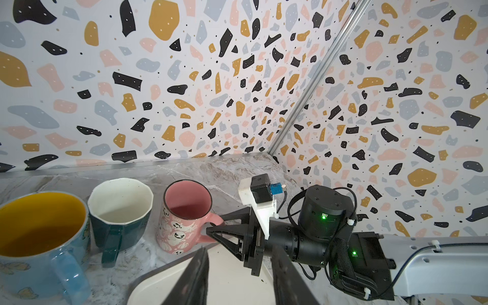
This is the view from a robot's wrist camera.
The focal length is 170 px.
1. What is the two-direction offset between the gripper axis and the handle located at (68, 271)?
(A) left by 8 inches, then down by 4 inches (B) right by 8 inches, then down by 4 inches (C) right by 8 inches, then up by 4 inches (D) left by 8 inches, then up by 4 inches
(A) left by 8 inches, then down by 4 inches
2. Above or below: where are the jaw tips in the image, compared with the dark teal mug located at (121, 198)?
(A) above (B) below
(B) below
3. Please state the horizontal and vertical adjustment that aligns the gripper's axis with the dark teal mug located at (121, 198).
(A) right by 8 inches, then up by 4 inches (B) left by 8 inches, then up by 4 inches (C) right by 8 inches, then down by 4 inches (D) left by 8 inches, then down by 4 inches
(D) left by 8 inches, then down by 4 inches
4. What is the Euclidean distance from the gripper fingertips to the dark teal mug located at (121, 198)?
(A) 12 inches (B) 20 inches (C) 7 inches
(A) 12 inches
